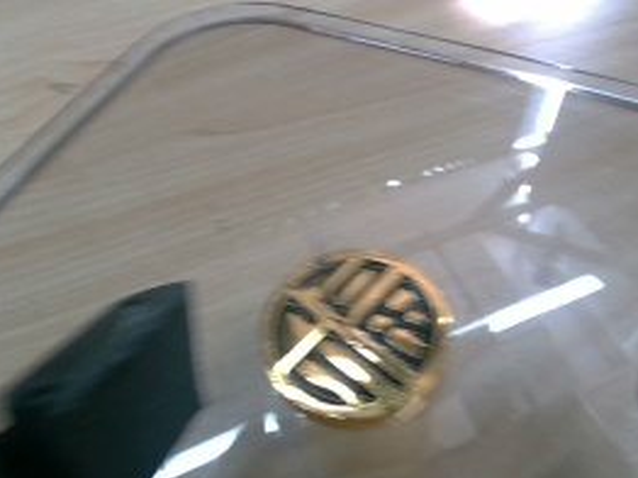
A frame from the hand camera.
To fit around the gold disc at <359, 318>, the fingers should spread 1.2 inches.
The gold disc at <359, 318> has a depth from the camera of 3.7 inches.
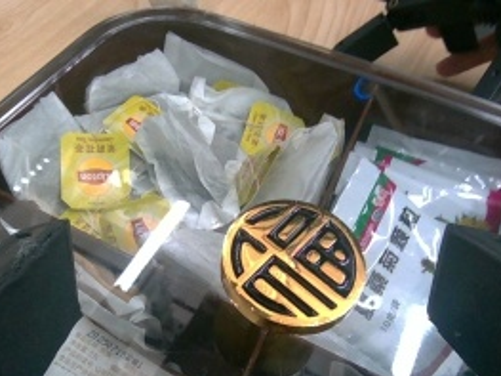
The gold disc at <292, 258> has a depth from the camera of 3.7 inches.
